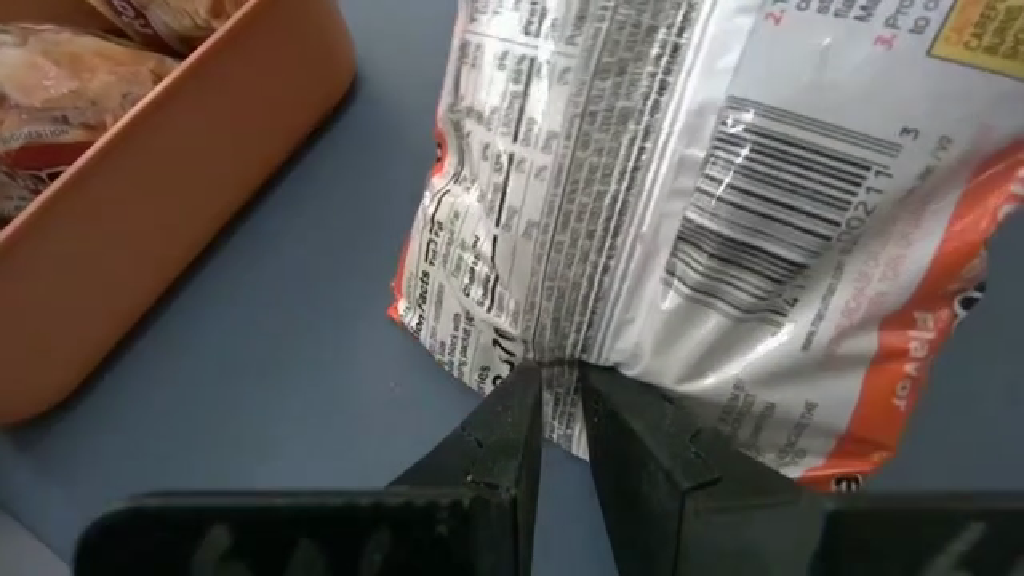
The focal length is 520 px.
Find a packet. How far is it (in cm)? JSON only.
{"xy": [727, 184], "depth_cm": 8.0}
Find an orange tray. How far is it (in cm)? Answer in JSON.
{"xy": [116, 229], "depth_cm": 14.2}
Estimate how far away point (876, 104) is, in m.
0.069
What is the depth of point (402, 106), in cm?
18.5
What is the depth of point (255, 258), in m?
0.170
